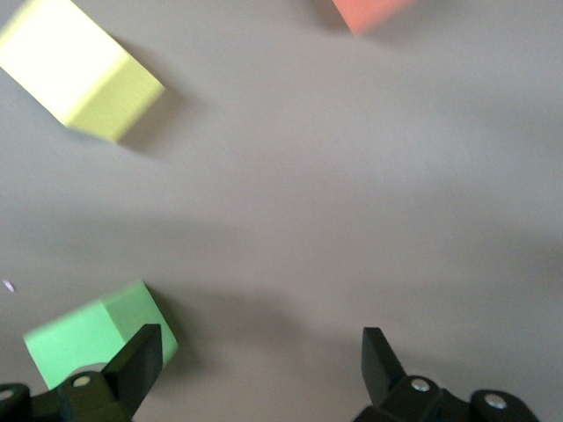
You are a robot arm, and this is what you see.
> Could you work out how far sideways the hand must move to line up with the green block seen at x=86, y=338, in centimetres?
Estimate: 11.4 cm to the left.
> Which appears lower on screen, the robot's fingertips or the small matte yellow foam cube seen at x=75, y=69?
In the photo, the robot's fingertips appear lower than the small matte yellow foam cube seen at x=75, y=69.
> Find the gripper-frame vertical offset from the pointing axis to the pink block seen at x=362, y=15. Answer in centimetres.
The up/down offset of the pink block seen at x=362, y=15 from the tool axis, in the tool frame, is 20.1 cm up.
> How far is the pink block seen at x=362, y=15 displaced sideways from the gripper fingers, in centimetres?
My estimate is 6.8 cm to the right.
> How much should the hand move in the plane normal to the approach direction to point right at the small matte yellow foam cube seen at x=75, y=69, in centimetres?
Go 11.8 cm to the left and 14.7 cm up.
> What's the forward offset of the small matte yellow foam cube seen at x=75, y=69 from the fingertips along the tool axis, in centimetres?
Roughly 5.5 cm ahead of the tips.
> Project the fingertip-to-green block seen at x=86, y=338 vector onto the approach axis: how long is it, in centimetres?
I'd say 4.6 cm.
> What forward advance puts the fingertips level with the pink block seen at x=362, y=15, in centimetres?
10.3 cm.
